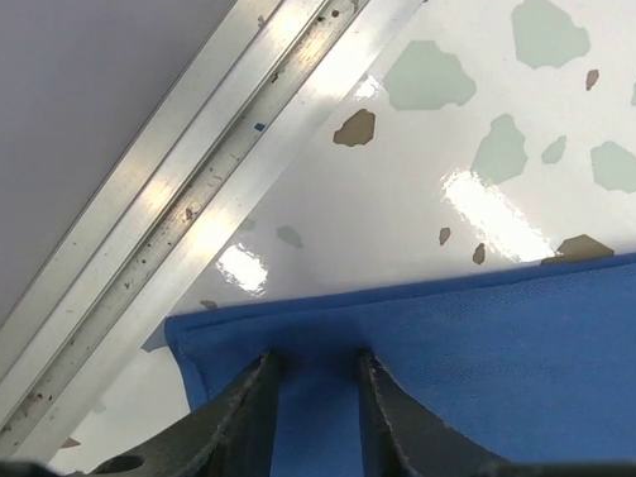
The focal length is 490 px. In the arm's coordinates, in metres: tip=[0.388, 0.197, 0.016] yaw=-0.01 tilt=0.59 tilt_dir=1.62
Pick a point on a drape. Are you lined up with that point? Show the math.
Drape: pixel (567, 375)
Where the gripper would land: (319, 358)
Offset right in the image ≈ 0.073 m
Offset up in the image ≈ -0.003 m
Image right, in the arm's axes = (cos(yaw), sin(yaw)) = (cos(-0.01), sin(-0.01)) = (1.000, -0.010)
Image up, in the arm's axes = (-sin(yaw), cos(yaw)) = (0.010, 1.000)
Move = offset right × image right + offset up × image up = 0.073 × (1.000, -0.010) + (-0.003) × (0.010, 1.000) = (0.073, -0.004) m
New position = tip + move = (0.388, 0.197) + (0.073, -0.004) = (0.461, 0.193) m
Distance to move = √(0.073² + (-0.004)²) = 0.073 m
Lined up (within 0.02 m)? 0.073 ≥ 0.02, so no
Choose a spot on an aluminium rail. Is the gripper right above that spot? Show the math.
Aluminium rail: pixel (189, 185)
Where the gripper would land: (319, 358)
Offset right in the image ≈ -0.041 m
Offset up in the image ≈ 0.051 m
Image right, in the arm's axes = (cos(yaw), sin(yaw)) = (cos(-0.01), sin(-0.01)) = (1.000, -0.010)
Image up, in the arm's axes = (-sin(yaw), cos(yaw)) = (0.010, 1.000)
Move = offset right × image right + offset up × image up = -0.041 × (1.000, -0.010) + 0.051 × (0.010, 1.000) = (-0.040, 0.051) m
New position = tip + move = (0.388, 0.197) + (-0.040, 0.051) = (0.348, 0.248) m
Distance to move = √((-0.040)² + 0.051²) = 0.065 m
Lined up (within 0.02 m)? 0.065 ≥ 0.02, so no
